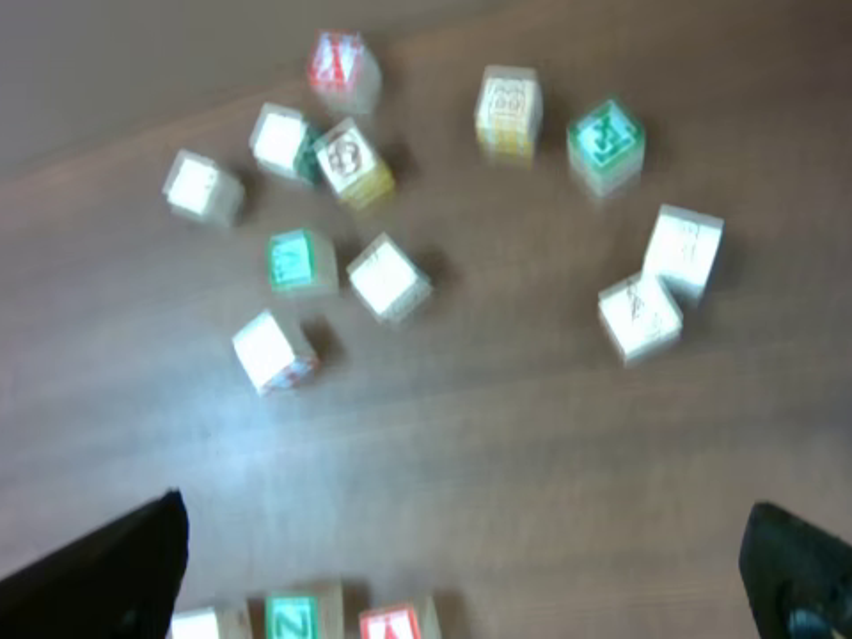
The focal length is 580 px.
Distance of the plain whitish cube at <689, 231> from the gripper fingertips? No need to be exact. approx. 9 inches
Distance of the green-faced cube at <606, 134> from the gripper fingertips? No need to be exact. approx. 10 inches
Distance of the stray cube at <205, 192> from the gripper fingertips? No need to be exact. approx. 13 inches
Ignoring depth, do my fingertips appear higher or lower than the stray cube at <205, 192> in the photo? lower
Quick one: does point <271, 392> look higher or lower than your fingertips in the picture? higher
